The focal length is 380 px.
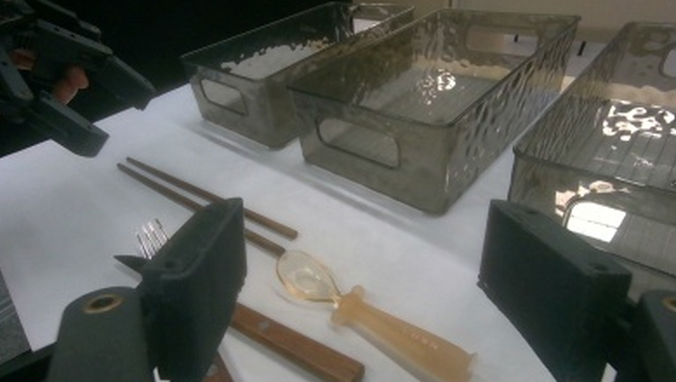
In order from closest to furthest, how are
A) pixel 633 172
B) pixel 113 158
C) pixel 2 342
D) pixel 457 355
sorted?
pixel 457 355, pixel 633 172, pixel 113 158, pixel 2 342

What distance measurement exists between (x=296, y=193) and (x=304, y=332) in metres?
0.136

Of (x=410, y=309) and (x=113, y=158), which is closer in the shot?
(x=410, y=309)

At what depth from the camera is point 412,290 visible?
0.234 metres

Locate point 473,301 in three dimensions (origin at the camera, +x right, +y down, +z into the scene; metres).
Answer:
(0.080, 0.065, 0.224)

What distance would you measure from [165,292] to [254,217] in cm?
24.2

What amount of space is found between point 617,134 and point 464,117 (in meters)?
0.191

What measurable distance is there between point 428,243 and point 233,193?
0.176m

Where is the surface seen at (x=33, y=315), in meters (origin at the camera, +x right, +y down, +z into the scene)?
(-0.209, 0.085, 0.251)

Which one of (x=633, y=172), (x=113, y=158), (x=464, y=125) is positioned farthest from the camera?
(x=113, y=158)

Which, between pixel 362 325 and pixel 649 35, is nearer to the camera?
pixel 362 325

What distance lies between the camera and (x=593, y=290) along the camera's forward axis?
6.6 centimetres

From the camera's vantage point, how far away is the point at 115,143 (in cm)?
44.7

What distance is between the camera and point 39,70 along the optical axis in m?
0.265

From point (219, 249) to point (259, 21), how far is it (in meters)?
1.109

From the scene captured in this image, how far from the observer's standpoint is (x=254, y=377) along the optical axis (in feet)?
0.657

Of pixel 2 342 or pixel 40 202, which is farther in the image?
pixel 2 342

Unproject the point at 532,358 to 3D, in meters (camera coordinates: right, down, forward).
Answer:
(0.099, 0.086, 0.193)

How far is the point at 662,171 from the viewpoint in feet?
0.967

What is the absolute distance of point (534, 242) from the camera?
81 millimetres

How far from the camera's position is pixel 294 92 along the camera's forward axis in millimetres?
314

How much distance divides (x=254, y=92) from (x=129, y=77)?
10.5 centimetres

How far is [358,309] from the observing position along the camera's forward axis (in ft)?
0.715
